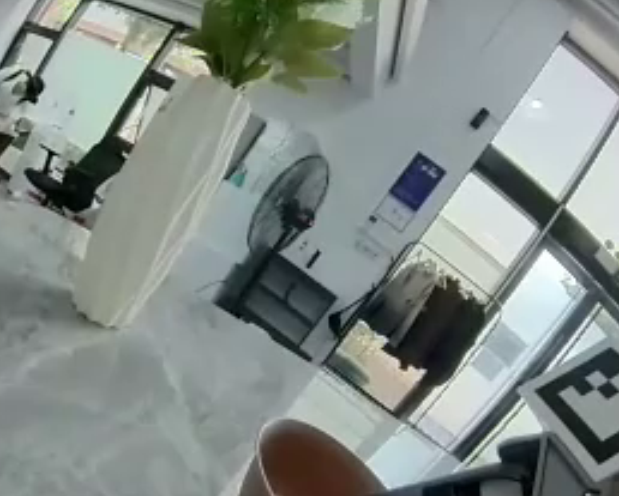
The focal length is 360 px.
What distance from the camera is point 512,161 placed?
347.3 centimetres

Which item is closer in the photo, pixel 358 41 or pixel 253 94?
pixel 358 41

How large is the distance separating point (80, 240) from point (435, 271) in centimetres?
300.8

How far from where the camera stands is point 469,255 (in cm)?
344.1

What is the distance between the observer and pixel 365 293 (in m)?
3.25

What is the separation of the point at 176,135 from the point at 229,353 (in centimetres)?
23.9

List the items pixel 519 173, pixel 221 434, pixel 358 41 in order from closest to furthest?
pixel 221 434 → pixel 358 41 → pixel 519 173

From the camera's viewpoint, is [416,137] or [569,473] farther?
[416,137]

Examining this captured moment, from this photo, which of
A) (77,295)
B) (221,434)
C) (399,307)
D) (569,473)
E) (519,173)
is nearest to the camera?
(569,473)

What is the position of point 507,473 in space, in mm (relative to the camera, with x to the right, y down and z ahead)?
(102, 103, 146)

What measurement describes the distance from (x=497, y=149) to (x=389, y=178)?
1157mm

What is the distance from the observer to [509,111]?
3.37 metres

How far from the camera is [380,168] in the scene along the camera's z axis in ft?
10.98

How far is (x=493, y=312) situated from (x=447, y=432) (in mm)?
1311

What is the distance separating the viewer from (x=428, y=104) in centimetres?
338.3

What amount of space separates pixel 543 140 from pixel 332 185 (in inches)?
85.98

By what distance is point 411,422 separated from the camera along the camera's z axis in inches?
132.08

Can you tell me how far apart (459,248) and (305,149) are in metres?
1.66

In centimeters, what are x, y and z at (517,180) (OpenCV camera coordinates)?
(197.3, -72.4, 344.8)

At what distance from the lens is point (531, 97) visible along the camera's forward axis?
3.53 meters

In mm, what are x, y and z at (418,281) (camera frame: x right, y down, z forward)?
(934, 261, 3116)

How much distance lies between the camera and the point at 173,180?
0.26 metres

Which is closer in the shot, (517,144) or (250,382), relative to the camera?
(250,382)
